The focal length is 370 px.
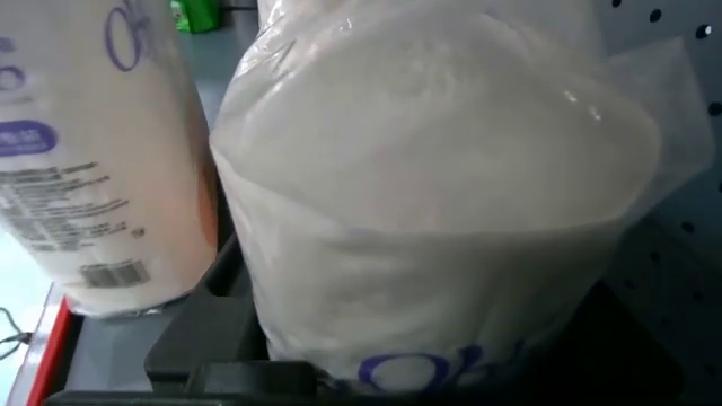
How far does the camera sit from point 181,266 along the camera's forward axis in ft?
0.618

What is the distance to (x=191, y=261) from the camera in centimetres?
19.2

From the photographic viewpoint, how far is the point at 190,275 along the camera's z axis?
19.3 centimetres
